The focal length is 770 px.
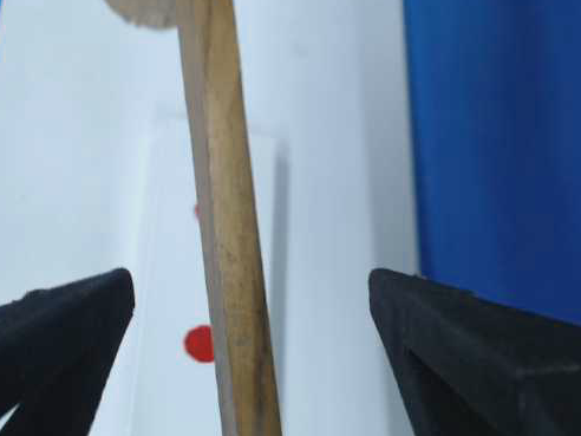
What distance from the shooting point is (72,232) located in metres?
0.37

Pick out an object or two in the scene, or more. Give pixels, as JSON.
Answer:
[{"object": "handle", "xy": [229, 246]}]

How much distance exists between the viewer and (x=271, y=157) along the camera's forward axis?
0.40m

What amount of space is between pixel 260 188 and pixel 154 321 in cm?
8.9

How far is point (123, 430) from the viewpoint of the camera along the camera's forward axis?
338 millimetres

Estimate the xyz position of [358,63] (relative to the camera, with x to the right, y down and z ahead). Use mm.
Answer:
(40, -92, 462)

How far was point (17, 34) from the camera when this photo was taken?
405mm

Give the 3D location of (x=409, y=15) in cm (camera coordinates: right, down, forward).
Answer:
(7.4, -12.6, 48.8)

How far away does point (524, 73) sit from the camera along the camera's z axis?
0.49 metres

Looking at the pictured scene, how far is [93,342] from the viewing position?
5.27 inches

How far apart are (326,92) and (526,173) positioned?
129mm

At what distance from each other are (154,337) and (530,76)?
300mm

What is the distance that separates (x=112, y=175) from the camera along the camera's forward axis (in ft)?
1.27

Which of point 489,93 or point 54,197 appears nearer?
point 54,197

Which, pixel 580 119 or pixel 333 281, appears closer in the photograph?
pixel 333 281

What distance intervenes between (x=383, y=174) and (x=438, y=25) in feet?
0.39

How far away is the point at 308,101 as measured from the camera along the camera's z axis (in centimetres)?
44.1

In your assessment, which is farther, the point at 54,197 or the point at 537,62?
the point at 537,62
